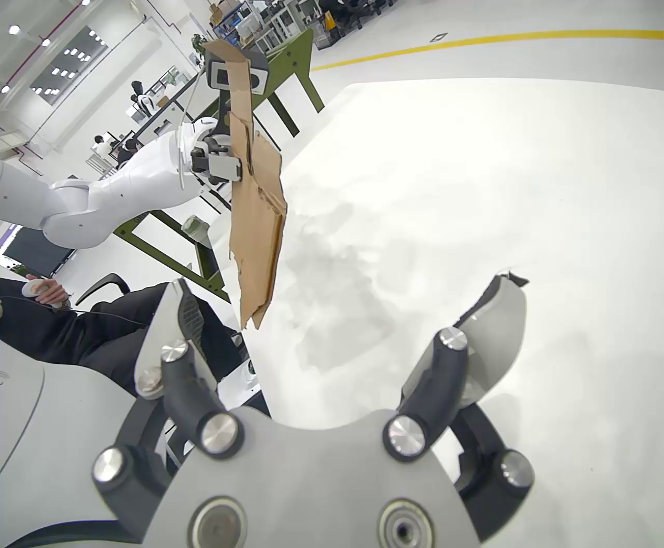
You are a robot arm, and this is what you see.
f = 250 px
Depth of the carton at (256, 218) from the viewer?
19.9 centimetres
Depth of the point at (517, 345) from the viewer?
7.2 centimetres
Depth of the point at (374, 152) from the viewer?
46.1 centimetres
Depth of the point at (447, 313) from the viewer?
25.1 centimetres
